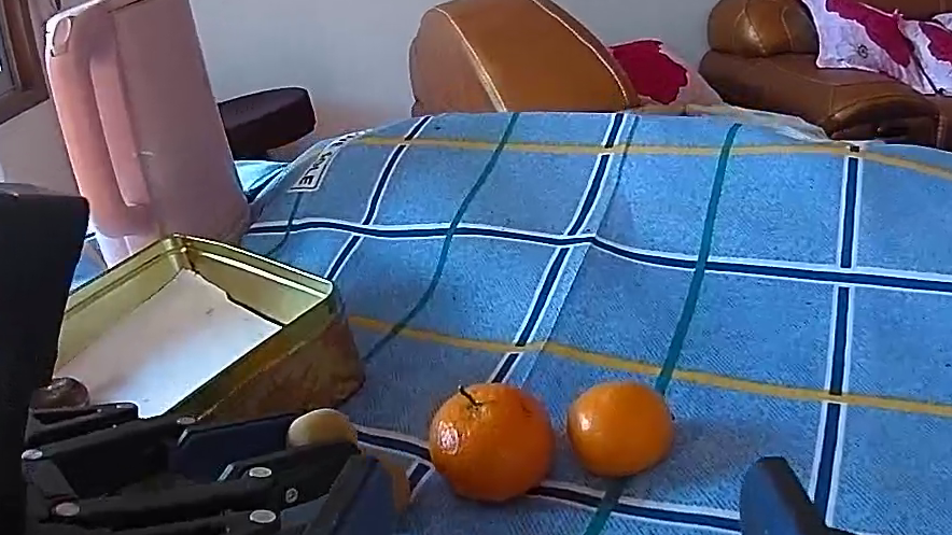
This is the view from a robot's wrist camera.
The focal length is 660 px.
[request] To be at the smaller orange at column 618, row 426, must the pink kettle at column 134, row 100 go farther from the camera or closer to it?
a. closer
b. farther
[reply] a
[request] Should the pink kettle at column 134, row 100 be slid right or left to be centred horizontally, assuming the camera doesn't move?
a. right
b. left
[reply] a
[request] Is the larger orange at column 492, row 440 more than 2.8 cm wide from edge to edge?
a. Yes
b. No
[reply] a
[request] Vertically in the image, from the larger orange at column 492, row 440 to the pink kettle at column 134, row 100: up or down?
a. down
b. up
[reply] b
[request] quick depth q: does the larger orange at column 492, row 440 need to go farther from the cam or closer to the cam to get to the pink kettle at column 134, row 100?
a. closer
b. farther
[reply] b
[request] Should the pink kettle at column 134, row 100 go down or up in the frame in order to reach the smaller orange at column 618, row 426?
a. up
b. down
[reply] b
